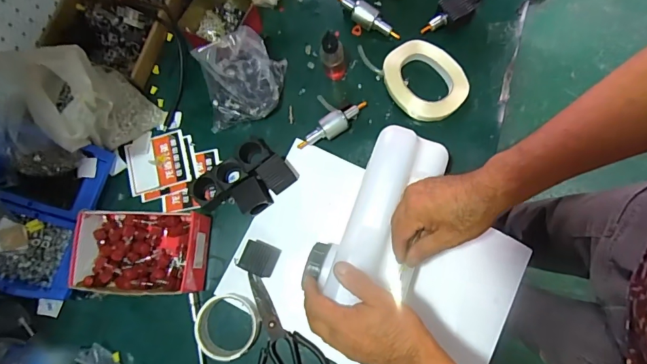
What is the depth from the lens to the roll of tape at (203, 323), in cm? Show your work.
Opposite edges: (228, 293), (228, 361)
Physical size across the view: about 9.6 cm
Size in the image = 361 - 293 = 68 px
Focal length: about 400 px
Depth = focal length * physical size / size in the image = 400 * 9.6 / 68 = 56.5 cm
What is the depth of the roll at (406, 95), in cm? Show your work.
Opposite edges: (392, 50), (454, 111)
Physical size across the view: about 13.4 cm
Size in the image = sqrt((454 - 392)^2 + (111 - 50)^2) = 87 px
Depth = focal length * physical size / size in the image = 400 * 13.4 / 87 = 61.6 cm
